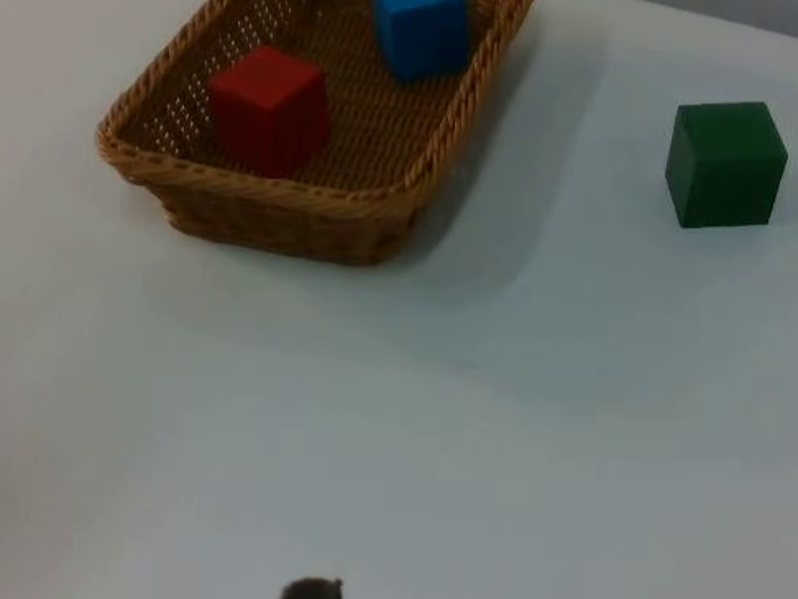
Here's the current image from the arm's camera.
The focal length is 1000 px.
> If paint floods the photo upward from the bottom, does the blue cube near [421, 4] stay clear of it longer than the red cube near [271, 99]?
yes
> Tapping the green cube near [726, 161] on its left edge sends it which way, away from the centre or toward the centre of the image?
away from the centre
> If this shot were displayed unmirrored, unlike a selfie preview, is the red cube near [271, 99] on the right or left of the green cube near [726, 161]?
left
> If the blue cube near [421, 4] and the red cube near [271, 99] were packed into a tray keeping their left-to-right order from the photo, which end would the red cube near [271, 99] go in, left or right?
left
